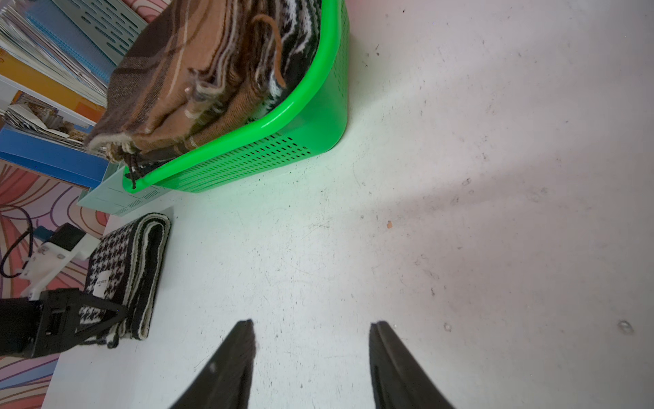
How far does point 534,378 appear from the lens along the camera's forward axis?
0.124 meters

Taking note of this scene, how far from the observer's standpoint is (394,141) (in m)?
0.221

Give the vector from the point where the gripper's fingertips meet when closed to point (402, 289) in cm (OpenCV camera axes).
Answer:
(6.5, 1.0, 7.9)

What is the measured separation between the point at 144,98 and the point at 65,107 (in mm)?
223

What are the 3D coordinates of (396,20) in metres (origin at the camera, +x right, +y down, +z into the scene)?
(0.095, -0.203, 0.271)

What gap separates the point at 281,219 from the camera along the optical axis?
0.882ft

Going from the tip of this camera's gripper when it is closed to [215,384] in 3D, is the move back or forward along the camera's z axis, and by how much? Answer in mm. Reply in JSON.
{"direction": "back", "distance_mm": 32}

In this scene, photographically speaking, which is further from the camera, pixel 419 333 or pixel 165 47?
pixel 165 47

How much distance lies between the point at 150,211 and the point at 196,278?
265mm

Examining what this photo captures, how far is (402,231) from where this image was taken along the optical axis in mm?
188

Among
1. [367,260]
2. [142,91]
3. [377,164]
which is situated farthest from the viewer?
[142,91]

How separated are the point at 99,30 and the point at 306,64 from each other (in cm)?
42.9

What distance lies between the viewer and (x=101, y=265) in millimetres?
439

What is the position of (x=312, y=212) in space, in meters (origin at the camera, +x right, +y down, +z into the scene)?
(-0.004, 0.008, 0.247)

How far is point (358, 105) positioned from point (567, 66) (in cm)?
16.4

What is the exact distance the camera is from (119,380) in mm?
339

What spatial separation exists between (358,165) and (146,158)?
9.76 inches

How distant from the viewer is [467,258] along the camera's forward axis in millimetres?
158

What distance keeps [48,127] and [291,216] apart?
0.472 metres

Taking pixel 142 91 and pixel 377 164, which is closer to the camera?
pixel 377 164

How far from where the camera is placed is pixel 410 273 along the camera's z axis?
175 mm

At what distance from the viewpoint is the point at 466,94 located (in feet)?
0.646

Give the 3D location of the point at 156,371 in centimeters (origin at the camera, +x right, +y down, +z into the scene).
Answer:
(-21.0, 20.5, 30.0)

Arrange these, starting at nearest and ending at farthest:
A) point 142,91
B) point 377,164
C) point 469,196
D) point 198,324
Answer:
point 469,196 < point 377,164 < point 142,91 < point 198,324

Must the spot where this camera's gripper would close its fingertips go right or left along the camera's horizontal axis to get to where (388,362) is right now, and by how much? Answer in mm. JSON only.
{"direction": "right", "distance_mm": 23}

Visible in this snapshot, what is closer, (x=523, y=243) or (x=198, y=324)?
(x=523, y=243)

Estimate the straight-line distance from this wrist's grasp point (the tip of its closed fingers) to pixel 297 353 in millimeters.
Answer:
131
